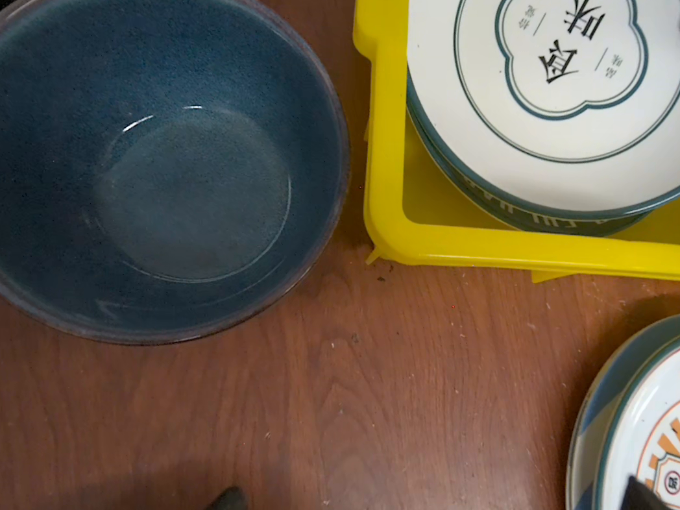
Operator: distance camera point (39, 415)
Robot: Approximately 0.234 metres
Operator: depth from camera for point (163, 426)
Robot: Approximately 0.235 metres
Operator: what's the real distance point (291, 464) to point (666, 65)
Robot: Approximately 0.288 metres
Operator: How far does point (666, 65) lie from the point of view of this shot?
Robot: Approximately 0.214 metres
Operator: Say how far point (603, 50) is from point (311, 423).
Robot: Approximately 0.251 metres
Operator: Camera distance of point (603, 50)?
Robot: Approximately 0.223 metres
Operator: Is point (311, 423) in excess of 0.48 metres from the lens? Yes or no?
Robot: No
